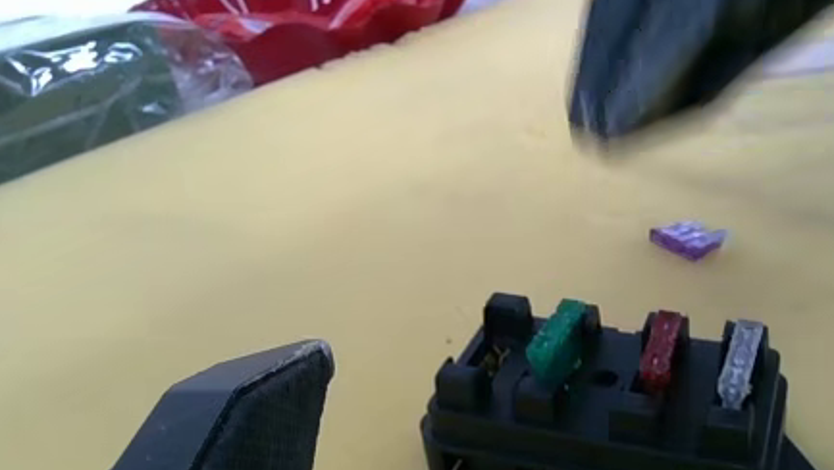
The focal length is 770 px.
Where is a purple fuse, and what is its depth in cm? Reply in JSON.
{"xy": [688, 241], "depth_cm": 23.7}
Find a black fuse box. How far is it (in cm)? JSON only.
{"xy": [605, 463], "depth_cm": 13.6}
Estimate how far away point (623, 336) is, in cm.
16.0
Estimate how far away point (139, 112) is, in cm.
40.7
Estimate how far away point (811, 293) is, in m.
0.213
